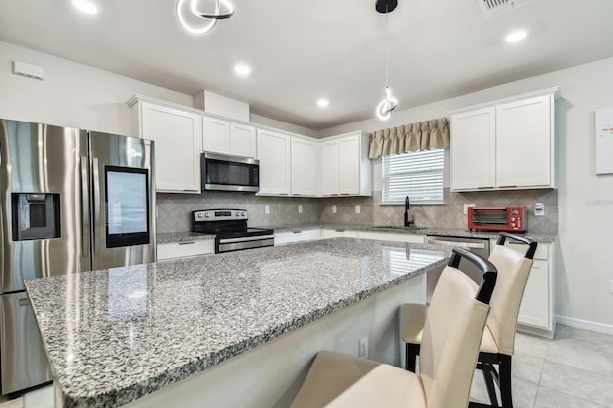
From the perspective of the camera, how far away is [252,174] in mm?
3728

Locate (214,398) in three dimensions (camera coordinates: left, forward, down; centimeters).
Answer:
(24, 77, 51)

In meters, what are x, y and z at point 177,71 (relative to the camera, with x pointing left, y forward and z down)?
(1.28, 2.91, -1.31)

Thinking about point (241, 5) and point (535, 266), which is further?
point (535, 266)

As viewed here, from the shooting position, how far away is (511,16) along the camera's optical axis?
2118 mm

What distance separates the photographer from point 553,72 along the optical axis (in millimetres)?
3036

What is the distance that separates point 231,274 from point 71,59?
2866mm

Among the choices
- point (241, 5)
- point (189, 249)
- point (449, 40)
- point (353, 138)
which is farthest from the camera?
point (353, 138)

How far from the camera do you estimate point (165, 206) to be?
330 centimetres

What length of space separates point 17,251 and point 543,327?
163 inches

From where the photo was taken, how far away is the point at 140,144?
8.28 feet

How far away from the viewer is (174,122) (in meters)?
3.06

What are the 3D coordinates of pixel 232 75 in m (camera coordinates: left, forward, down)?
(0.76, 3.03, -1.32)

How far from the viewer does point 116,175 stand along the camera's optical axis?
2390mm

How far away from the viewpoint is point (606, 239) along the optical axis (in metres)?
2.78

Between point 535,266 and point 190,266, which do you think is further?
point 535,266

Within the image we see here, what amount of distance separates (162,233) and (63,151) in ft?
4.44

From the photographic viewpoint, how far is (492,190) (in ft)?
10.6

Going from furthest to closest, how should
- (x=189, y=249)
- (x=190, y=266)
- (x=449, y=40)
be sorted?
(x=189, y=249)
(x=449, y=40)
(x=190, y=266)

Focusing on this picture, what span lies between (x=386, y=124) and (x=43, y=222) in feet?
13.2

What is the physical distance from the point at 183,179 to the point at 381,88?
2.44 meters

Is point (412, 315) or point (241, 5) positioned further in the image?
point (241, 5)

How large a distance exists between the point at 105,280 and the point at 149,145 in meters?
1.79
